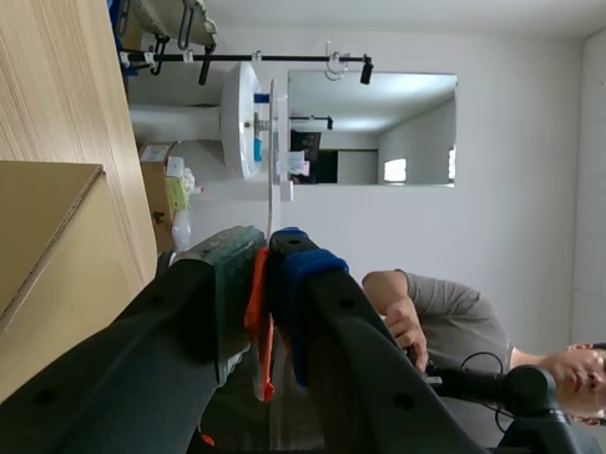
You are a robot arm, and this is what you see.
> How far into the scene is the spot at pixel (481,89), counting from the camera in m?
2.49 m.
> Can you estimate how far the spot at pixel (550,392) is from the spot at pixel (218,216) in m?
1.75 m.
> Could you estimate how far the spot at pixel (475,140) is from the camera in m?
2.52 m.
> How far back from the lens is the spot at pixel (324,185) in m?
2.55 m.
> How much distance separates the camera from the spot at pixel (509,215) in m?
2.56 m.
